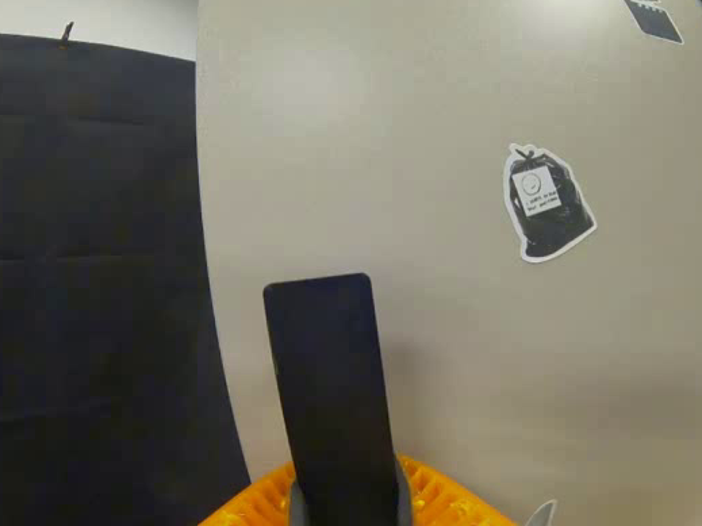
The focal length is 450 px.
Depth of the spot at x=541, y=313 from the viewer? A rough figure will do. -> 160 mm
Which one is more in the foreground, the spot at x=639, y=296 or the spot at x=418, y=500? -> The spot at x=418, y=500
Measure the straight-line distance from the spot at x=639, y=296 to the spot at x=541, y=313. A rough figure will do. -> 45 mm
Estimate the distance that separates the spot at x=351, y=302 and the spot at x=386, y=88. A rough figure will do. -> 117 mm
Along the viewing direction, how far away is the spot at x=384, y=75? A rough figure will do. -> 181 mm
